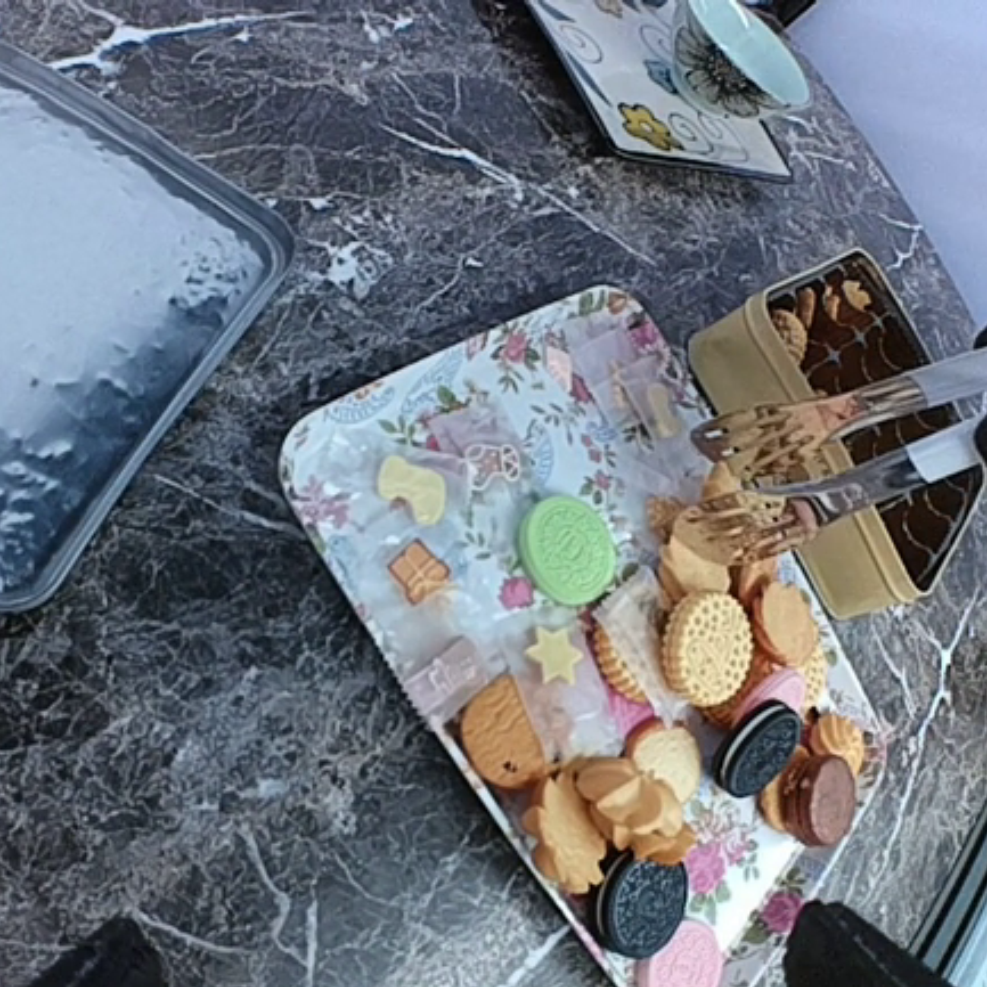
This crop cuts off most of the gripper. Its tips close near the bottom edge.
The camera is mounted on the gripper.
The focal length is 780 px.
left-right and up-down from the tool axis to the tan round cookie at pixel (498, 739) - Right 0.009 m, then down 0.081 m.
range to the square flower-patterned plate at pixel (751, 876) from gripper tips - 0.279 m.
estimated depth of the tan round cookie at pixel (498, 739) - 0.266 m.
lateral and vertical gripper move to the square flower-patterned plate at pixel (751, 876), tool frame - Right 0.129 m, then down 0.179 m.
